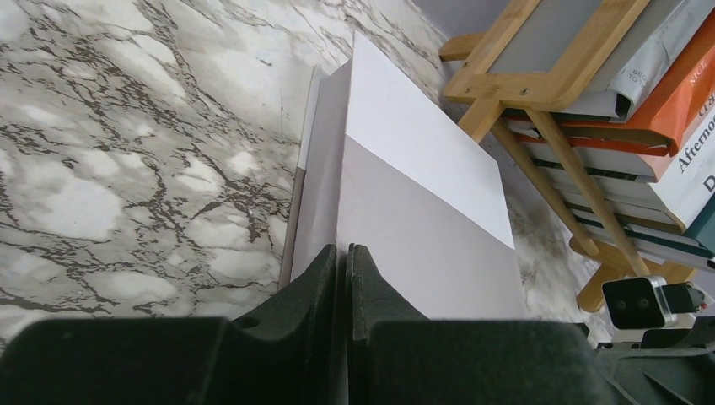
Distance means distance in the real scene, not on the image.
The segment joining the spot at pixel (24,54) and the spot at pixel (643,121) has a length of 34.0 centimetres.
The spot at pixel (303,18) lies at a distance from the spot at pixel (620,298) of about 34.6 centimetres.
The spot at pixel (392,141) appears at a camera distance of 20.0 centimetres.
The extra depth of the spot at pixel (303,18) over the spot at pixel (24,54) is 13.2 centimetres.
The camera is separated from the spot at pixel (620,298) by 31.6 centimetres.
